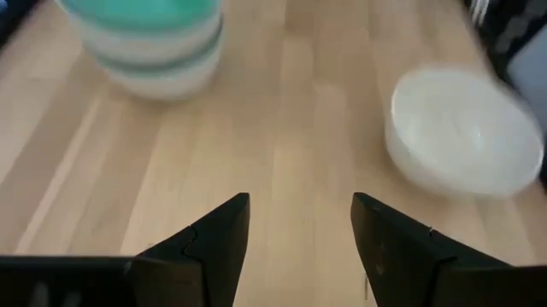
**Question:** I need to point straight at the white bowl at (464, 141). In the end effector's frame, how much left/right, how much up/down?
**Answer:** right: 21.1 cm; down: 3.8 cm

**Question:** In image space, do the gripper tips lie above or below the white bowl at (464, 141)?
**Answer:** below

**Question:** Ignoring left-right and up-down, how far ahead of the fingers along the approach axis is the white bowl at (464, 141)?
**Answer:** 21.3 cm

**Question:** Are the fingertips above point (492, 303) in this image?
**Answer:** yes

